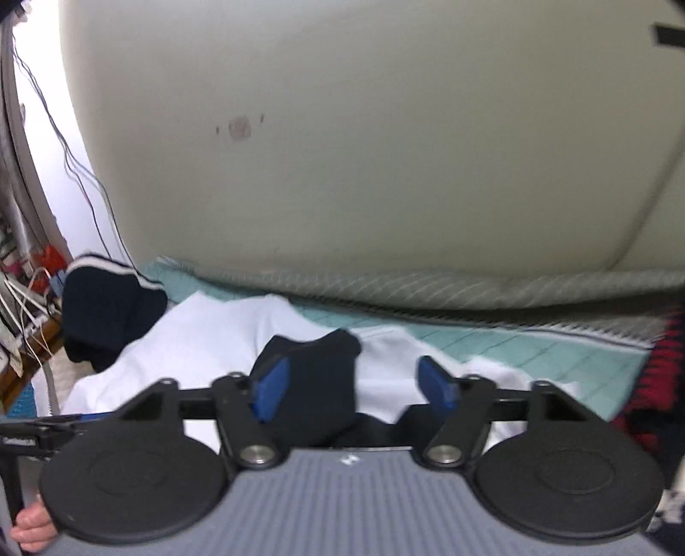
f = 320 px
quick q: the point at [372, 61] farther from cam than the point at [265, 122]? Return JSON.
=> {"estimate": false}
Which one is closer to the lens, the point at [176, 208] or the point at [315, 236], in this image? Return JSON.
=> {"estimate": "point at [315, 236]"}
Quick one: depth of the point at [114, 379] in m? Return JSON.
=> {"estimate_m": 0.266}
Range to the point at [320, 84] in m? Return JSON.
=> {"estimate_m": 0.242}
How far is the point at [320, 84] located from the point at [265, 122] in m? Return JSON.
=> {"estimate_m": 0.077}
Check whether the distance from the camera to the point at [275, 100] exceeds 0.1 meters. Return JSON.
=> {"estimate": true}
